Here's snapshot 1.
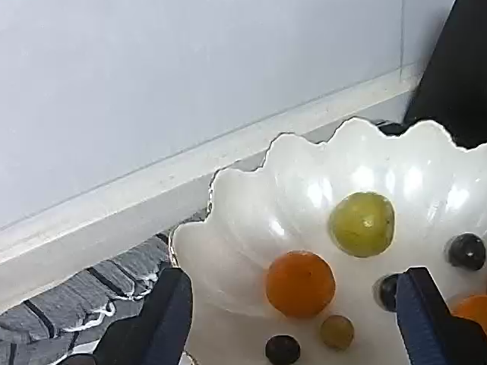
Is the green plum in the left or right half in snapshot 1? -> Right
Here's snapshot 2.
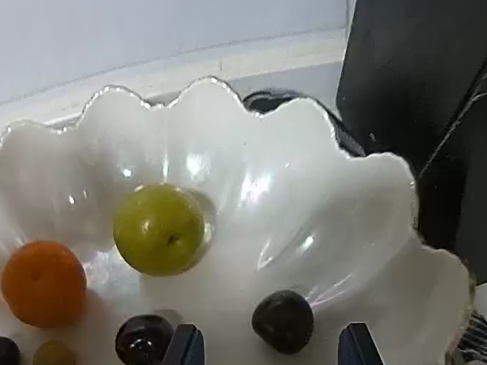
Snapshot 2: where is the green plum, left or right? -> Left
